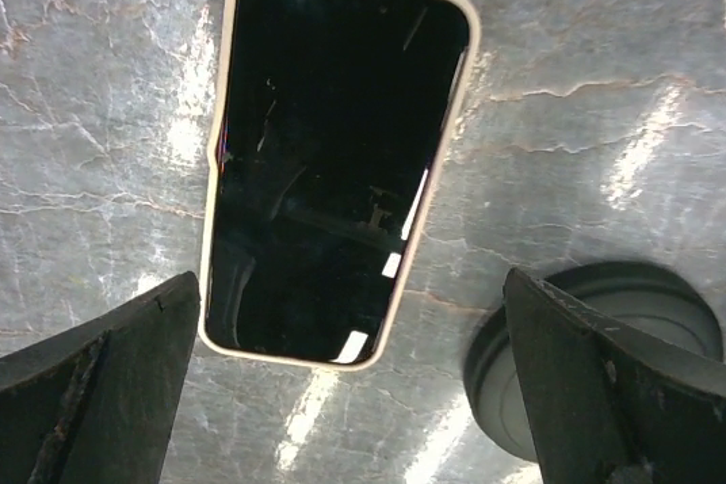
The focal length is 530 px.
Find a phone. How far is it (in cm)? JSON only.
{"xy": [347, 56], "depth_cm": 15.8}
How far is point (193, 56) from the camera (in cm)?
16.7
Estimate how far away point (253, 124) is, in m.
0.167
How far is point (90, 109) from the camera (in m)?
0.174
